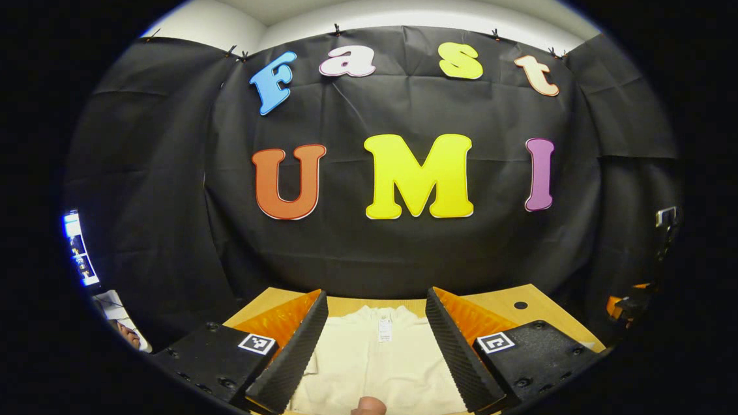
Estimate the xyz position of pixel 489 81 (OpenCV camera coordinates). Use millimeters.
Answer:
(455, -555, 560)

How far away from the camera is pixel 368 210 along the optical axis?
644 mm

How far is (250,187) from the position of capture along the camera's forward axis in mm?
713

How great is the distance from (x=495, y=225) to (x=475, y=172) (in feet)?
0.69

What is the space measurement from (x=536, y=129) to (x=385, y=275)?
0.82 meters

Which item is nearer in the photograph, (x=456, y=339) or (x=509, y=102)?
(x=456, y=339)

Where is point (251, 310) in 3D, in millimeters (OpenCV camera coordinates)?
(-412, 401, 555)

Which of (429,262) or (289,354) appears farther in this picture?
(429,262)

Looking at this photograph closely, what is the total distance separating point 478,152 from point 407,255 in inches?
17.37

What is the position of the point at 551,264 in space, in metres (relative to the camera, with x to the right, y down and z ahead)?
(0.707, 0.257, 0.546)

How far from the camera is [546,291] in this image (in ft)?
1.82

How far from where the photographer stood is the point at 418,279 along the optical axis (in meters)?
0.65

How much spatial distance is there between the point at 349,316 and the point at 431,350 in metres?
0.28

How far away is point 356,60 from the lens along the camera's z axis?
62.1cm

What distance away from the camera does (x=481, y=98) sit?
0.57m

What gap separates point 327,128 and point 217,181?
1.718 ft

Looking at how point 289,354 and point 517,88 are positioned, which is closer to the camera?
point 289,354

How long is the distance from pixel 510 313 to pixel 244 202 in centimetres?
104.0

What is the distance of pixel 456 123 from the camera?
0.58 meters

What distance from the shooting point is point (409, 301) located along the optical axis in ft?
2.10

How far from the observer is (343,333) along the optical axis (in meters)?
0.47
